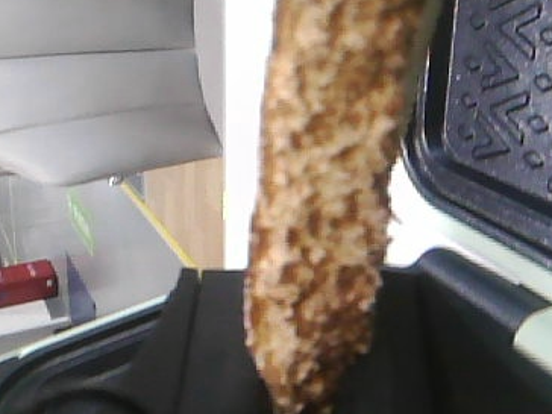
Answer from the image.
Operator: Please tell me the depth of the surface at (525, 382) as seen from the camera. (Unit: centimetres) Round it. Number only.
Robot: 8
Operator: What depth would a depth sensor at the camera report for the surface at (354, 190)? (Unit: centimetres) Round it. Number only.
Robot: 8
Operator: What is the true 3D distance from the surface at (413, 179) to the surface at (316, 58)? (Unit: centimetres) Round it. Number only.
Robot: 22
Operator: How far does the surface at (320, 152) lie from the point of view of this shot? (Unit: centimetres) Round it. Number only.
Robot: 8
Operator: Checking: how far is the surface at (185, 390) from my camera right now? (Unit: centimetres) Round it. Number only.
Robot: 9
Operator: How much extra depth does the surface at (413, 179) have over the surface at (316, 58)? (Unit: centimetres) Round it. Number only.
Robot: 21
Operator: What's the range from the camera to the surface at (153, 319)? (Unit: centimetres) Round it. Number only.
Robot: 25
